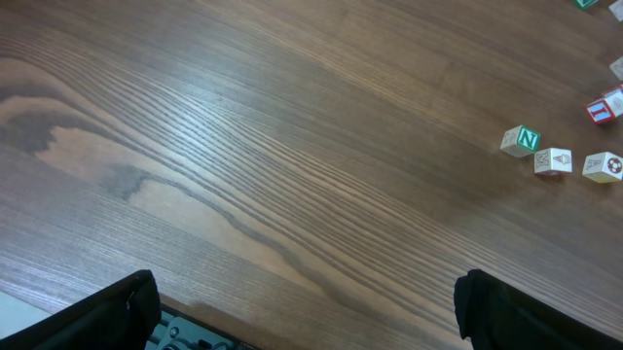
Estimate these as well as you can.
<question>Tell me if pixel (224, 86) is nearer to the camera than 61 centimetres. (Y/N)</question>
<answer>Y.</answer>
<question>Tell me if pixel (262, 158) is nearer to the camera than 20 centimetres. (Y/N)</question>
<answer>N.</answer>
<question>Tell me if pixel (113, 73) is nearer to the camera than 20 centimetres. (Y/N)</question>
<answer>N.</answer>
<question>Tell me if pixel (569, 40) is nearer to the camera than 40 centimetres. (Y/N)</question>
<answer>N.</answer>
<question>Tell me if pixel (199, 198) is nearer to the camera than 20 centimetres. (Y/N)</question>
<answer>N.</answer>
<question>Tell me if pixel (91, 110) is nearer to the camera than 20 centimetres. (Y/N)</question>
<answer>N.</answer>
